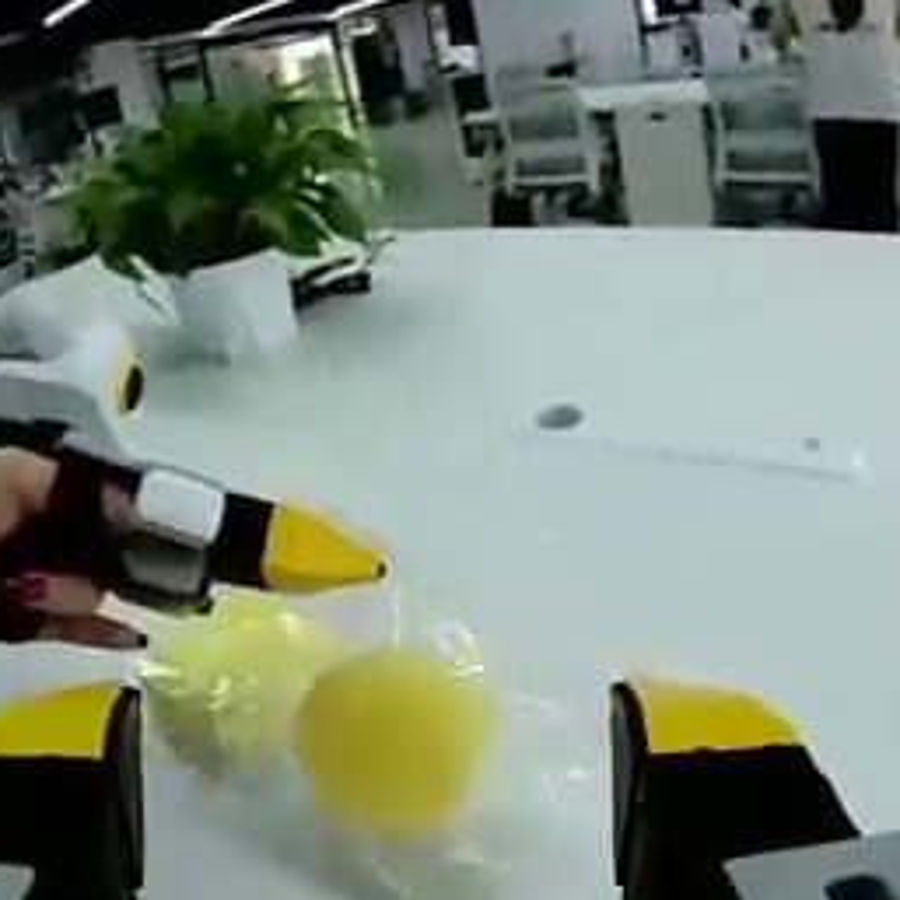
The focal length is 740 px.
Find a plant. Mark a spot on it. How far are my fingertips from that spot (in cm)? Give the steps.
Where the fingertips would meet: pixel (437, 669), depth ≈ 12.8 cm
Plant: pixel (225, 180), depth ≈ 80.2 cm
Ahead = object depth − fingertip depth = 80.2 − 12.8 = 67.4 cm
Right of the fingertips ≈ -18.0 cm
Down from the fingertips ≈ -26.6 cm
Total distance = √(ahead² + right² + down²) = √(67.4² + (-18.0)² + (-26.6)²) = 74.7 cm
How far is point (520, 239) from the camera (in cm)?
116.4
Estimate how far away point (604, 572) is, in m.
0.421
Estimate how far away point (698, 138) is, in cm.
284.7
